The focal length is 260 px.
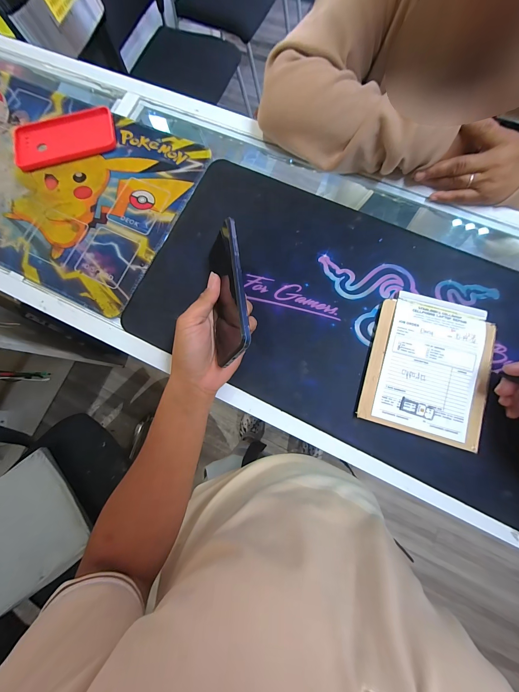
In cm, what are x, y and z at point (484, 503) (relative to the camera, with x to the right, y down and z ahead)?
(25.4, 17.8, 29.8)

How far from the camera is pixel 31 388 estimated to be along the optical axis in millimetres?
1305

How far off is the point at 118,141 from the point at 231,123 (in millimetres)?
178

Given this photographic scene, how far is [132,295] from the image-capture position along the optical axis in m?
0.370

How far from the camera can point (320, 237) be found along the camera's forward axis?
370 millimetres

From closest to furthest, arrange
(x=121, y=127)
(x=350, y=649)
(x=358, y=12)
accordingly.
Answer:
(x=350, y=649)
(x=358, y=12)
(x=121, y=127)

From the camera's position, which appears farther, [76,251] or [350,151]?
[76,251]

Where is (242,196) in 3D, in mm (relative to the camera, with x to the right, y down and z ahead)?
(-25, -220, 387)

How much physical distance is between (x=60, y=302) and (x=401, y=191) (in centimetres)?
51.5

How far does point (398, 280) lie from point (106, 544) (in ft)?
1.545

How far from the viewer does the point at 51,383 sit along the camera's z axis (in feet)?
4.493

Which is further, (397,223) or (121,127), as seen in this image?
(397,223)

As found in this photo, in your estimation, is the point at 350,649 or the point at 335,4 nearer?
the point at 350,649

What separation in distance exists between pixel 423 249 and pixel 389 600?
38.1 centimetres

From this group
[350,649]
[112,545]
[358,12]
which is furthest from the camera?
[358,12]

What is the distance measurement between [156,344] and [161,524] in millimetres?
217

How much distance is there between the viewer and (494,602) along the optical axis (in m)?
1.058

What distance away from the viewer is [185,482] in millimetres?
324

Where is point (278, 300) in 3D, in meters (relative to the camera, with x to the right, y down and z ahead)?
(0.025, -0.061, 0.357)

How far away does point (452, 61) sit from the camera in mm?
323

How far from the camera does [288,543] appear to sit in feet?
0.767

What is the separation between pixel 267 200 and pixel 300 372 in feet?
0.845

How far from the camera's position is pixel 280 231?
1.238ft
